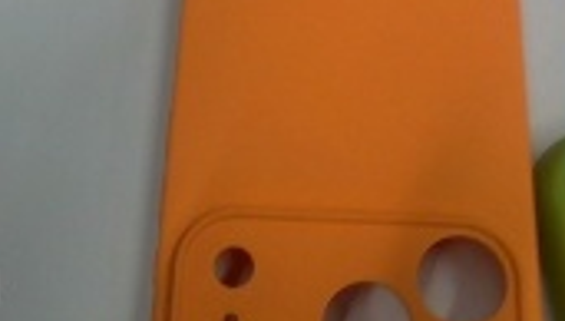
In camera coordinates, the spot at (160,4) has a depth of 16.7 centimeters.
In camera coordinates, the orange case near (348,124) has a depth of 14.8 centimeters.
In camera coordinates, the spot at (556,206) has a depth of 14.3 centimeters.
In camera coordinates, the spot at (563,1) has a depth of 17.0 centimeters.
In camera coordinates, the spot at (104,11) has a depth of 16.7 centimeters.
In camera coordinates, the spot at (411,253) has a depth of 14.0 centimeters.
